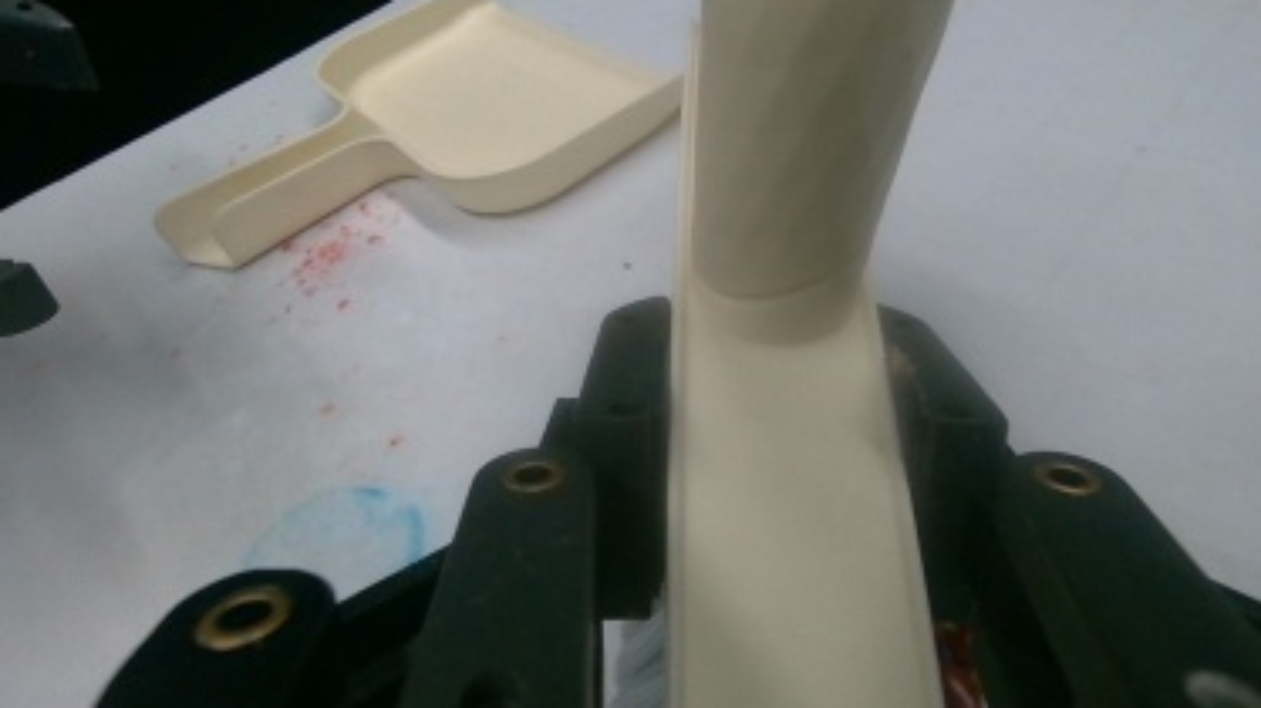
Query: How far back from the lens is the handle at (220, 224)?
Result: 25.6 cm
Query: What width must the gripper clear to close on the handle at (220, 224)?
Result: 2.9 cm
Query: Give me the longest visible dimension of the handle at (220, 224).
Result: 8.6 cm
